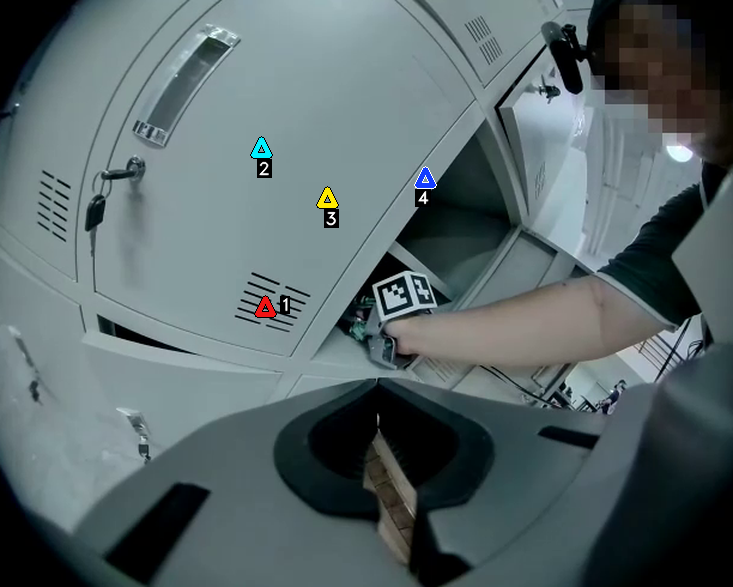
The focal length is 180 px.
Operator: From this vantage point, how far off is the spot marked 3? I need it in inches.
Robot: 5.8 inches
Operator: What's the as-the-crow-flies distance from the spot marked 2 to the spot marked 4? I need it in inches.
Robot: 6.3 inches
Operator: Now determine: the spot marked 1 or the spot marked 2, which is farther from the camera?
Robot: the spot marked 1
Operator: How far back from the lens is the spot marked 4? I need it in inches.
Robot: 6.8 inches
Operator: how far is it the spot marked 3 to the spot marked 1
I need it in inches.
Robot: 4.9 inches
